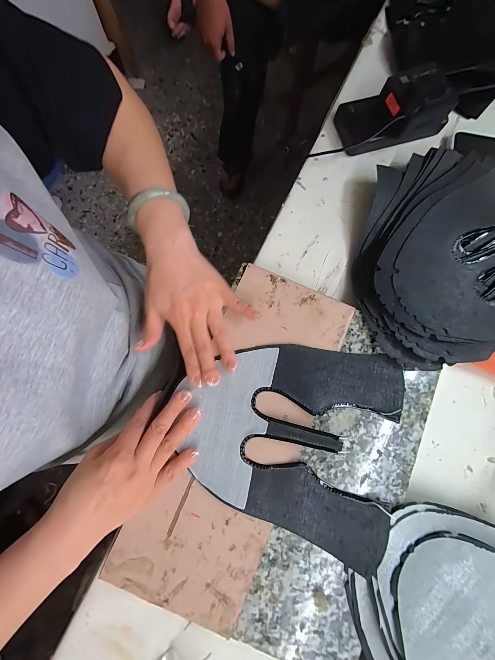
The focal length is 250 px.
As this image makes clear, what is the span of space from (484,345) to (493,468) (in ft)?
0.520

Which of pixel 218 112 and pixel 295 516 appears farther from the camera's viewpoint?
pixel 218 112

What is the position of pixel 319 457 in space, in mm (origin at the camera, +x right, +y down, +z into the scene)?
(83, 147, 286)

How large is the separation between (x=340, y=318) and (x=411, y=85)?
1.069 ft

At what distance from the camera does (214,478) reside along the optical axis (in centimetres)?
27.3

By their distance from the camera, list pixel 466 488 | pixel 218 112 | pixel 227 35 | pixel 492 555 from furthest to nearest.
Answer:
1. pixel 218 112
2. pixel 227 35
3. pixel 466 488
4. pixel 492 555

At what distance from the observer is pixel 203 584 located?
25.9cm

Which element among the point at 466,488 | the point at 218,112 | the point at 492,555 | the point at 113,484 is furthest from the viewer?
the point at 218,112

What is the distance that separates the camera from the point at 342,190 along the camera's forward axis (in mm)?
371

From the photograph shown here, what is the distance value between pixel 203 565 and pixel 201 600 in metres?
0.031

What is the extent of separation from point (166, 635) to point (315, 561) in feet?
0.597

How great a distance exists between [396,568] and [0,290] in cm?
43.9

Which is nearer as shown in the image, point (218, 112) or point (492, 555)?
point (492, 555)

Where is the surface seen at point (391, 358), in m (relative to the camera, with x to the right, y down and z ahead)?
(0.174, 0.034, 0.299)

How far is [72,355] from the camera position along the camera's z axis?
0.223m

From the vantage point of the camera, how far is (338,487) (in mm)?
280

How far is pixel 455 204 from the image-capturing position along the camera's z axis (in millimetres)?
321

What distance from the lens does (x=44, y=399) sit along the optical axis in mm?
207

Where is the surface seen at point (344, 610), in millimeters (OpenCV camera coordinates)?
(102, 294, 261)

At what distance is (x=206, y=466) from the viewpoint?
27.6 cm

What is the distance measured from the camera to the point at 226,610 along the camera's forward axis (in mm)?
257

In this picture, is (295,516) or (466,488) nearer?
(295,516)

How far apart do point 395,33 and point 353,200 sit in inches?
12.76
